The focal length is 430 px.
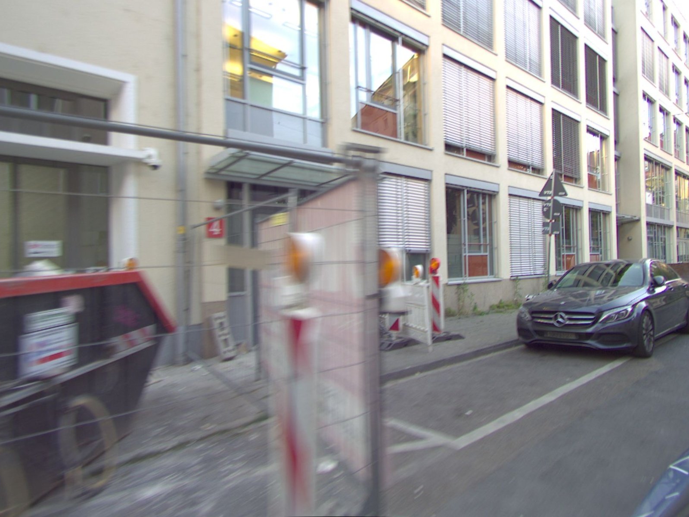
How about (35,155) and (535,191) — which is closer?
(35,155)

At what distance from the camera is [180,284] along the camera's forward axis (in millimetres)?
6298

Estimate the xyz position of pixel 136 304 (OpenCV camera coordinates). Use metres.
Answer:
(-2.78, 0.60, 5.69)

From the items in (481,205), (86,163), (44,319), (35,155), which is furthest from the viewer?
(481,205)

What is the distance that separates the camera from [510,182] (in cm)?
1271

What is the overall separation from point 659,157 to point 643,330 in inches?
895

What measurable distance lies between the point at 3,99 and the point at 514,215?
13.3 m

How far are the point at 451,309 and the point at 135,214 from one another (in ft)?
24.5

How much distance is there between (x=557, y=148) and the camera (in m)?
15.6

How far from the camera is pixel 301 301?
785 cm

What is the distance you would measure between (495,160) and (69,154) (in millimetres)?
10316

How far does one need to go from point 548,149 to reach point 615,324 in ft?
32.9

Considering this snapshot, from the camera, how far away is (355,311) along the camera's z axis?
831cm

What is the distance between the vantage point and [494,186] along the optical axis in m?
12.2

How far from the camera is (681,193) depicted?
26.5m

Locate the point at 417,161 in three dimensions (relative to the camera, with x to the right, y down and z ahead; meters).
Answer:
(1.68, -2.17, 9.93)

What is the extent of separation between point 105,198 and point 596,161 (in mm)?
18650

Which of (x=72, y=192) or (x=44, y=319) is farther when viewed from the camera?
(x=72, y=192)

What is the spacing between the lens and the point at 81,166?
5.96 meters

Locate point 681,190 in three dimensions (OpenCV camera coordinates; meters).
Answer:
(21.52, -4.16, 27.46)

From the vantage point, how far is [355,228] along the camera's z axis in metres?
8.61

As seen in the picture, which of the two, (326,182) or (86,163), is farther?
(326,182)

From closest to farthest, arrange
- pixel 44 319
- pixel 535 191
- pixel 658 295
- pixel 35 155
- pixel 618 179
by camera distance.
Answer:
pixel 44 319, pixel 35 155, pixel 658 295, pixel 535 191, pixel 618 179
